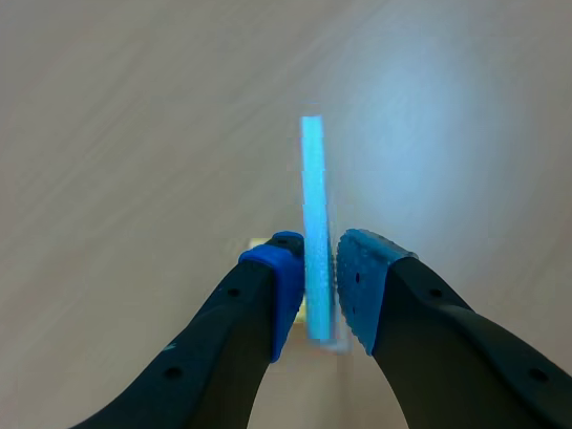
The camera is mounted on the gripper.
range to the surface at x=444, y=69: 197 mm.
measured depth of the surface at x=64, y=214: 233 mm.
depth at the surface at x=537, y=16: 194 mm.
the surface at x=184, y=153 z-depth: 224 mm.
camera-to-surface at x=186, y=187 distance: 216 mm.
